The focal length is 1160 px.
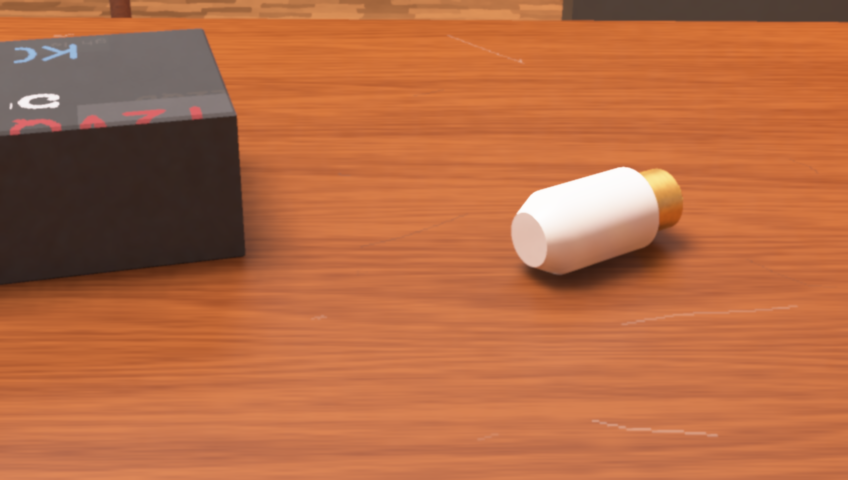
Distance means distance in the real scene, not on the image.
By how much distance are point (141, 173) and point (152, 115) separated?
0.048 feet

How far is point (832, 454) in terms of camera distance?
23.6cm

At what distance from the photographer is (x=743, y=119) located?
401mm

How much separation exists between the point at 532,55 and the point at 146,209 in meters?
0.212

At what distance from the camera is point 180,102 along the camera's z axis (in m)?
0.293

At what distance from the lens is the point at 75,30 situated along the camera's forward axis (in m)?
0.479

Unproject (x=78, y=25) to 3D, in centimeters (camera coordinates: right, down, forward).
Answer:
(-14.4, -9.0, 48.5)

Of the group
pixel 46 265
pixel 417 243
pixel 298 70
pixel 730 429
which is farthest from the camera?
pixel 298 70

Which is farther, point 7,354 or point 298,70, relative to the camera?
point 298,70

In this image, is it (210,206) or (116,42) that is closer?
(210,206)

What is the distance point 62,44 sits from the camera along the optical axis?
1.091 feet

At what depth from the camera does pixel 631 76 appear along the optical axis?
439 mm

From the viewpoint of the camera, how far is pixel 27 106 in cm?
28.9

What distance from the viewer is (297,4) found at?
2859 mm

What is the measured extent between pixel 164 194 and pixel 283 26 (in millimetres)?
212

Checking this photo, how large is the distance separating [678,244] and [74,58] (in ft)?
0.571

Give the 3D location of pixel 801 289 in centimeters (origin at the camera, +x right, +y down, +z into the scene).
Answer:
(9.6, 1.3, 29.6)

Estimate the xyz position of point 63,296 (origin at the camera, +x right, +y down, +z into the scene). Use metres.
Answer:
(-0.089, 0.014, 0.287)

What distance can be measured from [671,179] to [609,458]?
10.2 cm

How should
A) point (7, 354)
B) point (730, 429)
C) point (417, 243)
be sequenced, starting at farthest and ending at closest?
point (417, 243)
point (7, 354)
point (730, 429)

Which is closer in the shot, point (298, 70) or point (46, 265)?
point (46, 265)

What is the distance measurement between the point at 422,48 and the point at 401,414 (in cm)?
24.8

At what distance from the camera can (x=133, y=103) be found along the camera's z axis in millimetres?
292
